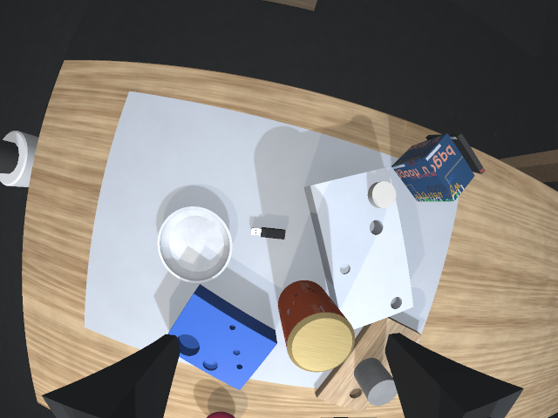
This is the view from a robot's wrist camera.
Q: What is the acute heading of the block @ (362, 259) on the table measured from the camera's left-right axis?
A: around 76 degrees
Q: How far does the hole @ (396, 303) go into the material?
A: around 17 millimeters
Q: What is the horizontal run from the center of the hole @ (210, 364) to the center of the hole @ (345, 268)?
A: around 207 millimeters
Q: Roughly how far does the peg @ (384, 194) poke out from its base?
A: around 14 millimeters
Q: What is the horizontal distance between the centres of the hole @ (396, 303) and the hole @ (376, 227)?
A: around 104 millimeters
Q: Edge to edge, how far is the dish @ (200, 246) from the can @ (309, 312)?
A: around 78 millimeters
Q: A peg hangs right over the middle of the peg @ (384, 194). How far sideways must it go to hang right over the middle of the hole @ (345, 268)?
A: around 96 millimeters
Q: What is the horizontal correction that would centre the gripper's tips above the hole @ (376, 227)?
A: around 133 millimeters
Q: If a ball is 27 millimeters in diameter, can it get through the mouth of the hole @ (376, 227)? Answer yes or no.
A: no
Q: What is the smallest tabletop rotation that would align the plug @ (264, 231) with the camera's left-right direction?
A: around 6 degrees
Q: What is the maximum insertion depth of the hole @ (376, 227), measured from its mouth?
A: around 27 millimeters
